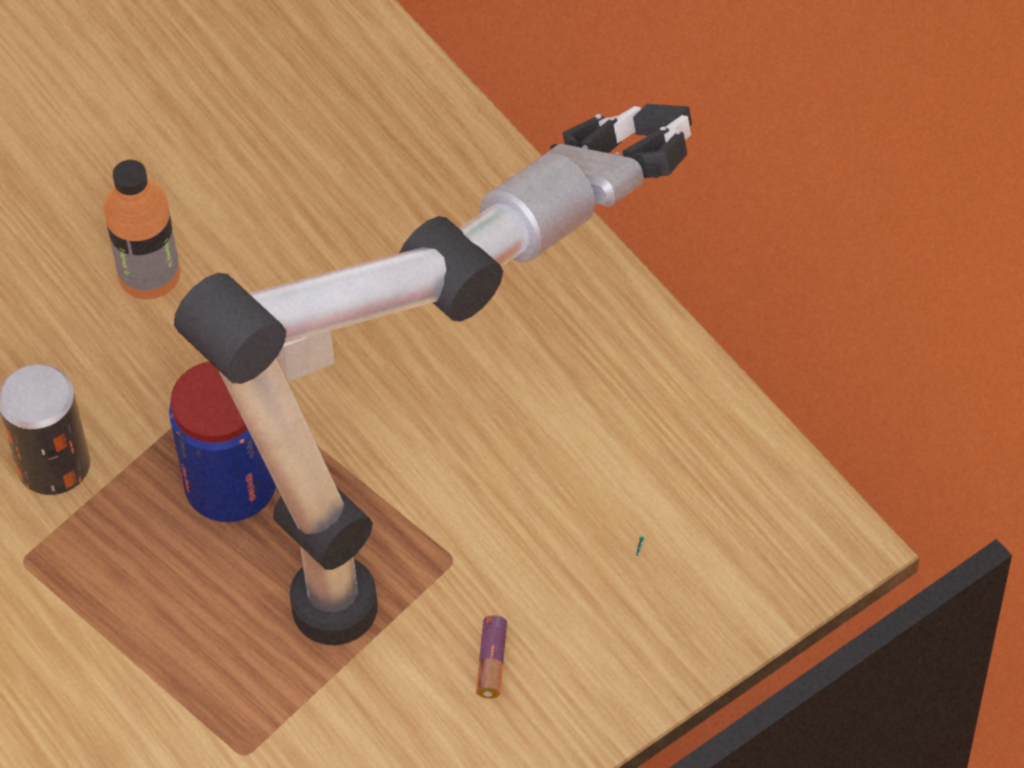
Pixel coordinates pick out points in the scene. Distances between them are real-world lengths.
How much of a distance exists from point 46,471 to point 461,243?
1.802ft

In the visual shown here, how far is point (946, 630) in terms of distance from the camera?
284.5 cm

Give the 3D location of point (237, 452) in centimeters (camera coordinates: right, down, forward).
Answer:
(-23.4, 5.8, 288.9)

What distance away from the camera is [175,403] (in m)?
2.88

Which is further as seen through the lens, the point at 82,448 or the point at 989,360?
the point at 989,360

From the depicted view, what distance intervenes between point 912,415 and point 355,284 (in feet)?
4.54

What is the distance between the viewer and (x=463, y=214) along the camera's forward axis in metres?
3.16

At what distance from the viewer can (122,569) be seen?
9.729ft

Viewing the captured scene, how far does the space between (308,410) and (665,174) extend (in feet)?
1.61

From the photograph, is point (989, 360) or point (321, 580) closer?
point (321, 580)

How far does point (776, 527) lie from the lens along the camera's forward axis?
297.4cm

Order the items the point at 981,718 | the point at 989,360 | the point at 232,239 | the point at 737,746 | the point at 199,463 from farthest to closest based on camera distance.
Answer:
1. the point at 989,360
2. the point at 981,718
3. the point at 232,239
4. the point at 199,463
5. the point at 737,746

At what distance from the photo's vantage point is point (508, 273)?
3123mm

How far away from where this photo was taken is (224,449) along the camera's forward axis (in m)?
2.88

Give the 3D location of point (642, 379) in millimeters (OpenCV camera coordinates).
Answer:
(118, -4, 3058)

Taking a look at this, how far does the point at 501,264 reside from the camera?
2641mm

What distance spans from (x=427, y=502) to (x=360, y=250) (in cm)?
27.8

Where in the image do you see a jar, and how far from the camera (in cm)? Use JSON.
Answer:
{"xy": [216, 449], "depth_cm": 287.7}

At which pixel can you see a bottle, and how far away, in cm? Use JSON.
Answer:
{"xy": [141, 233], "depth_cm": 302.7}
